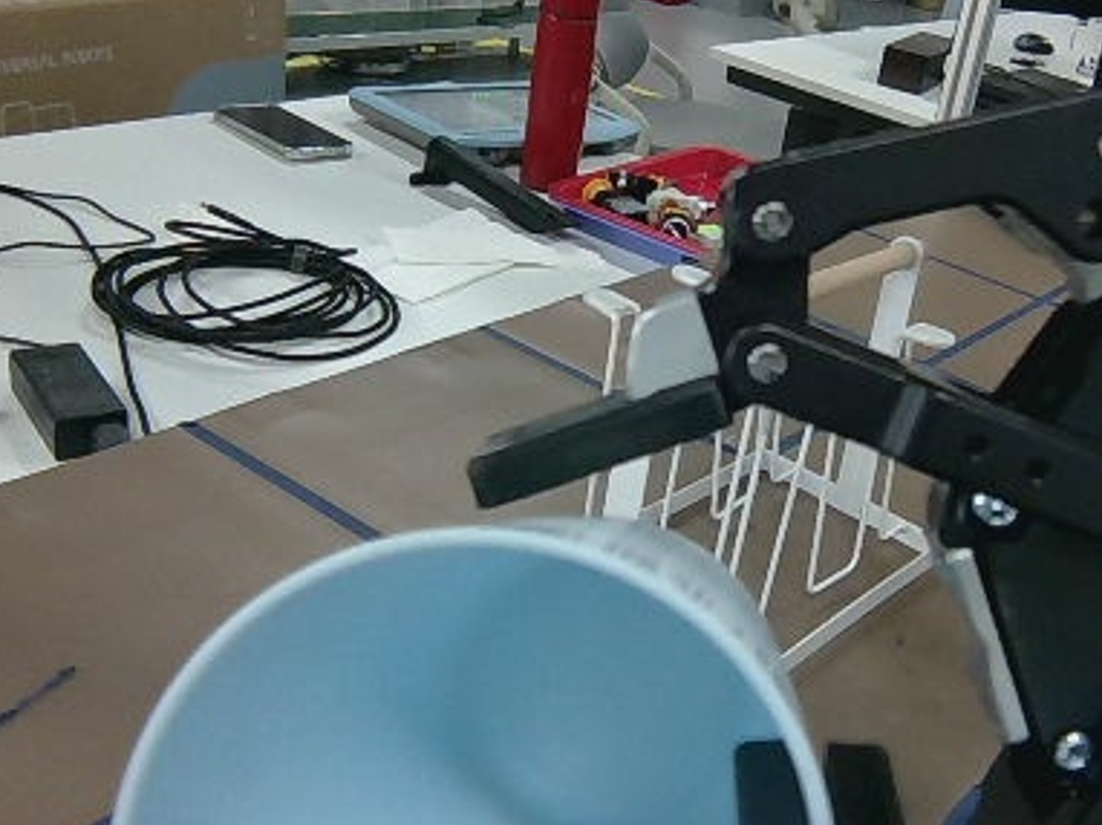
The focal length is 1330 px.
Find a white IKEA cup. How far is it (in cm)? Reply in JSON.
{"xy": [463, 737], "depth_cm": 20.0}
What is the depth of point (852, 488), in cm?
80.0
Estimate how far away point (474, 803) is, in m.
0.200
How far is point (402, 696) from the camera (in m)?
0.191
